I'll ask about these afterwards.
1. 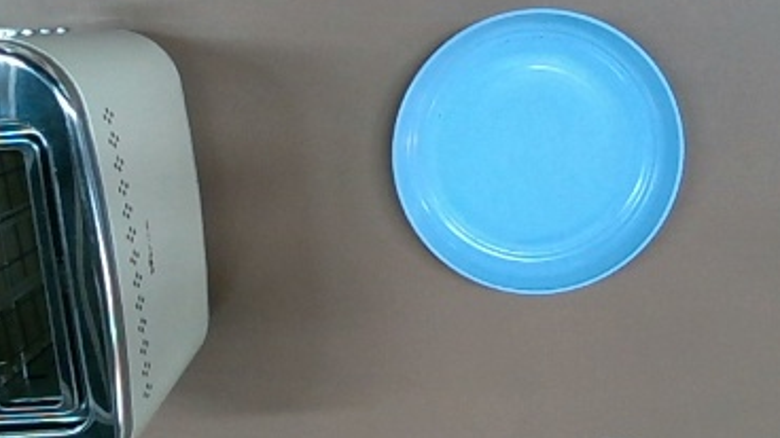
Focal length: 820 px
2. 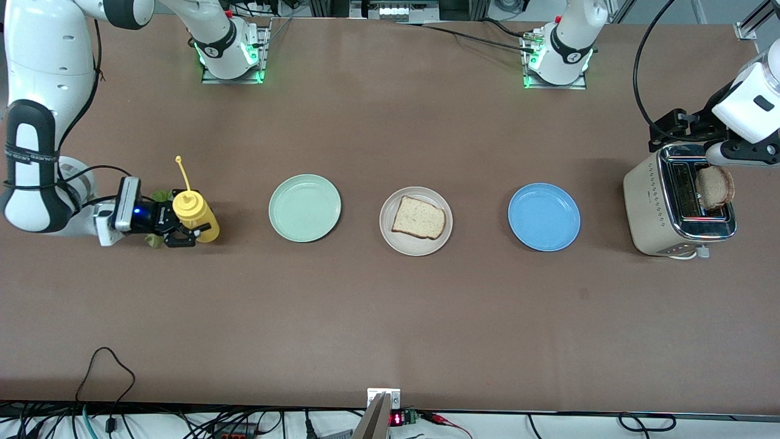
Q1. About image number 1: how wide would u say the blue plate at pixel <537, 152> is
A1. 20.1 centimetres

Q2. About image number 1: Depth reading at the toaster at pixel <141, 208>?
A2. 46.5 centimetres

